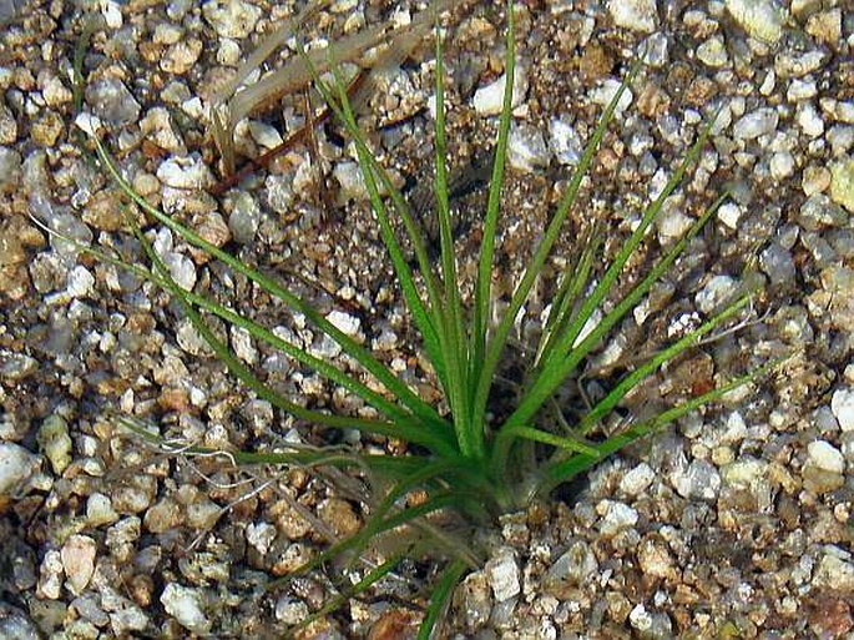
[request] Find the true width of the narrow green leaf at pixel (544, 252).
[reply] Close to 0.001 metres.
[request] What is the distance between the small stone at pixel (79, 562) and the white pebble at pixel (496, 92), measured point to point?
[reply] Looks like 0.065 metres.
